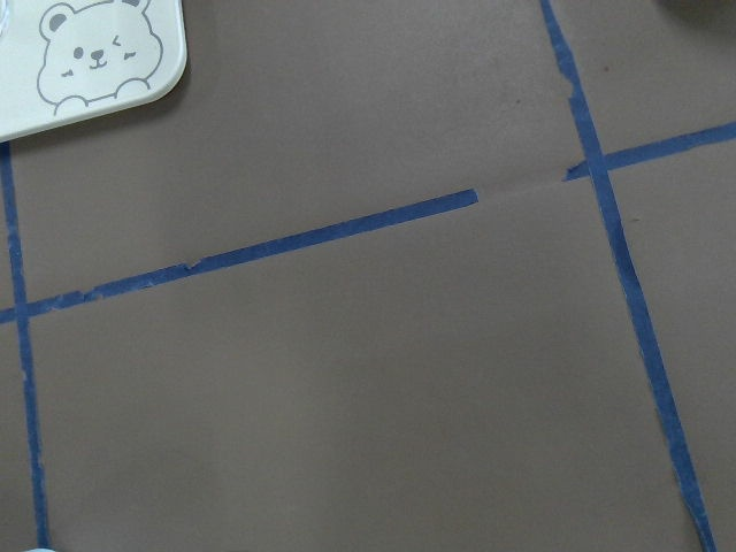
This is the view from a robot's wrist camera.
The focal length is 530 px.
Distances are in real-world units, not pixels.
<question>How much distance lies between pixel (634, 44) and pixel (657, 477), point to point?</question>
<answer>25.5 centimeters</answer>
<question>Where along the depth axis is pixel (657, 477), counting from the camera?</question>
<answer>29.2 centimeters</answer>
<question>What's the as-the-crow-flies distance from pixel (484, 465) to pixel (162, 64)?</question>
<answer>34.3 centimeters</answer>
<question>I want to know how far pixel (711, 278) is from the camera.</question>
<answer>30.0 centimeters</answer>
<question>Guess how far pixel (634, 44) is from the lens.</question>
<answer>32.5 centimeters</answer>
<question>whether pixel (162, 64) is farther from the viewer than pixel (484, 465)
(yes/no)</question>
<answer>Yes</answer>
